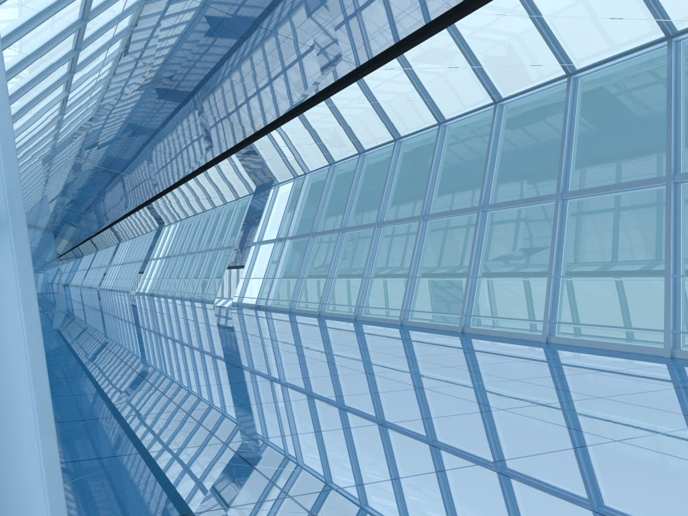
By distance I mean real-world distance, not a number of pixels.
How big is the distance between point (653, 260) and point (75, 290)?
160 ft

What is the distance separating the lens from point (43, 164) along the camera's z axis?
18136mm

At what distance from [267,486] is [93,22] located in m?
6.77

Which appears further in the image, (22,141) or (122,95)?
(22,141)

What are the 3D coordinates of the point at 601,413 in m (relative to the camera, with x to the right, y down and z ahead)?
(1.78, 1.02, 4.53)

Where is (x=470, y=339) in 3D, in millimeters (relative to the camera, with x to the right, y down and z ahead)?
(1976, 1201, 9849)

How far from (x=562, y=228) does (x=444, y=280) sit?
33.1m

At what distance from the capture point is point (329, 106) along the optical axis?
9427 millimetres

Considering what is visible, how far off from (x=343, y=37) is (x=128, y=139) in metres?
8.34

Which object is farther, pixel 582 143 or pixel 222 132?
pixel 582 143

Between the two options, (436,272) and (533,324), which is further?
(533,324)

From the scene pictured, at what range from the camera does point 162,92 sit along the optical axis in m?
9.74

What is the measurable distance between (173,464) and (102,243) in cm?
5503

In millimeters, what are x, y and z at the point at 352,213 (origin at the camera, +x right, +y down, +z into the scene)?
(604, -2962, 40669)

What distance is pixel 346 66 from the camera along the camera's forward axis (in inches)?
293

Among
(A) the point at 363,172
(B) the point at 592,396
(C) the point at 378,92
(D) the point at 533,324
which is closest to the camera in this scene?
(B) the point at 592,396

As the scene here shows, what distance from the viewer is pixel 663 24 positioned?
24.8 feet

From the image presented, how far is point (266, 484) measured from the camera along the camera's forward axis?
302 cm

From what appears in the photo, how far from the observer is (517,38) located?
7.03m

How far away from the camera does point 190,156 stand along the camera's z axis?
13806 millimetres

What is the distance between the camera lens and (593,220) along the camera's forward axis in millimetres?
49819

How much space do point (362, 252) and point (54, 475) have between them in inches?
1535

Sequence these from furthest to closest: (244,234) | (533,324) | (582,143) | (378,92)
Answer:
(582,143)
(533,324)
(244,234)
(378,92)
